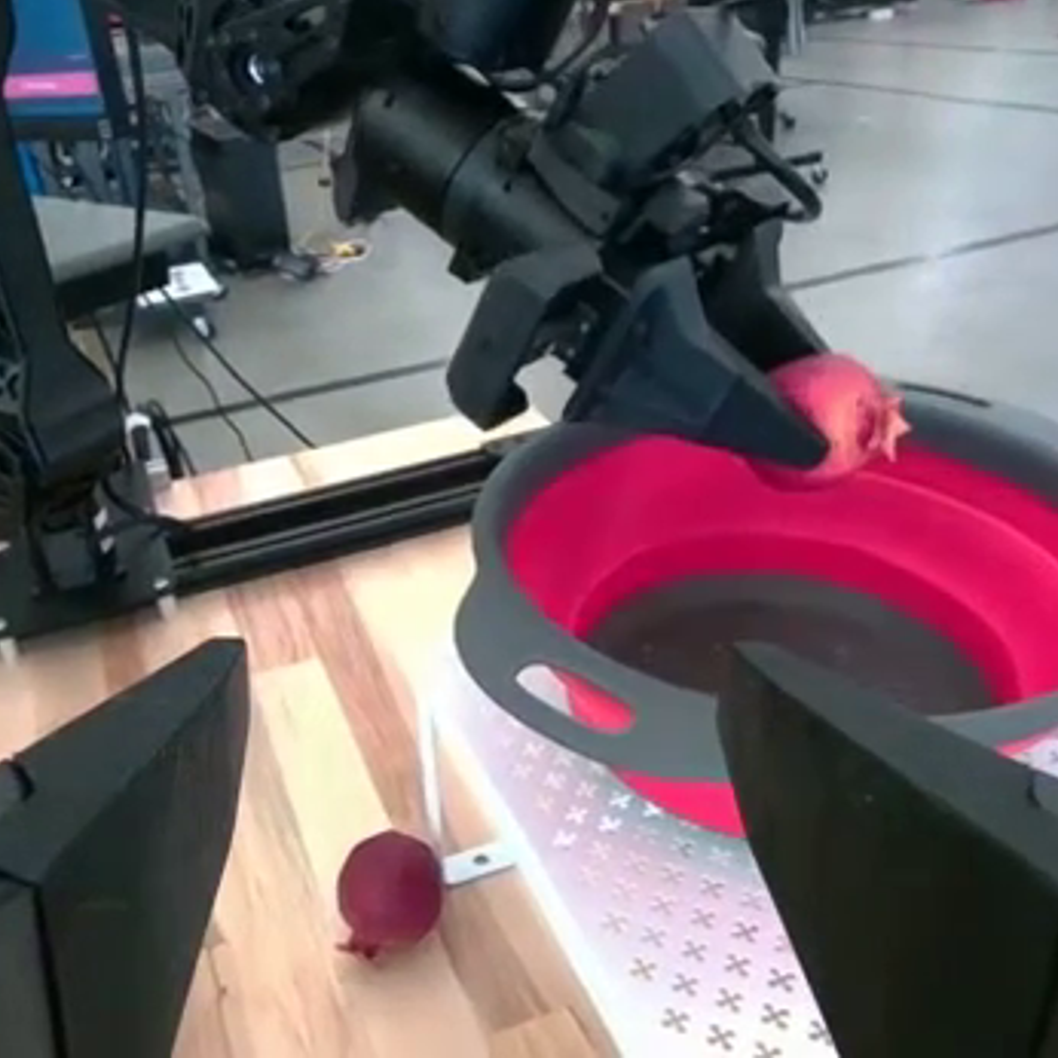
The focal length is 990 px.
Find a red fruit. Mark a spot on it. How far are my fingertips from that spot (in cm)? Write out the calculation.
Where the fingertips would meet: at (487, 677), depth ≈ 10.9 cm
Red fruit: at (395, 876), depth ≈ 42.5 cm
Forward = object depth - fingertip depth = 42.5 - 10.9 = 31.6 cm
Right of the fingertips ≈ -0.8 cm
Down from the fingertips ≈ 14.0 cm
Straight-line distance = √(forward² + right² + down²) = √(31.6² + (-0.8)² + 14.0²) = 34.6 cm
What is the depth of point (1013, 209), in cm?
393.6
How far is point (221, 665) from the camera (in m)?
0.10
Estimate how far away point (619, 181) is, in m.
0.32
